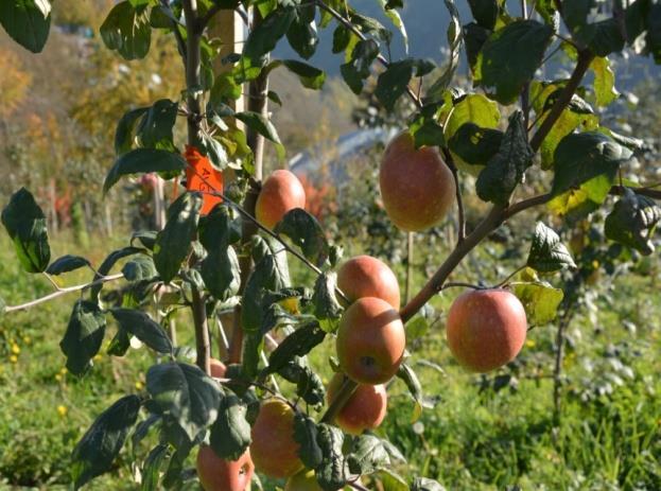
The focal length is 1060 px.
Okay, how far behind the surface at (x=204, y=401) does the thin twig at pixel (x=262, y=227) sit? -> 131mm
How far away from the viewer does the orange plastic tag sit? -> 1065mm
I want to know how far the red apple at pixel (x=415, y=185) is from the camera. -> 992mm
